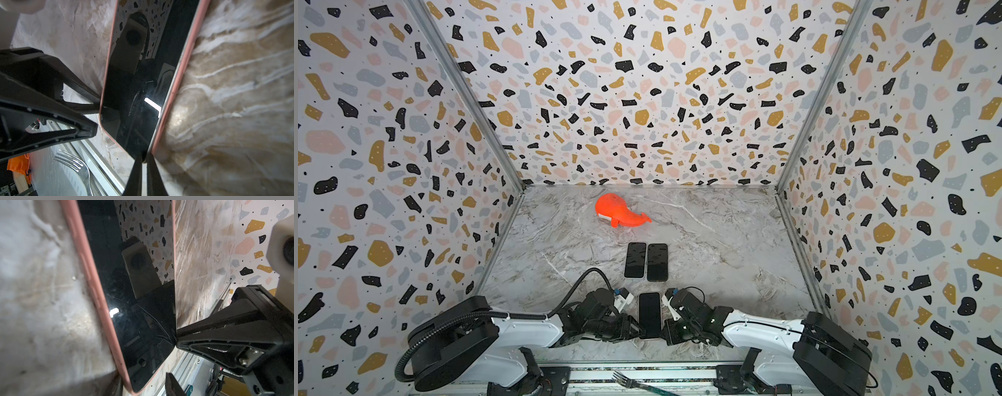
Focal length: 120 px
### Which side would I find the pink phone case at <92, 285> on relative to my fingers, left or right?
left

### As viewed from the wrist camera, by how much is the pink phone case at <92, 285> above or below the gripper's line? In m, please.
up: 0.071m

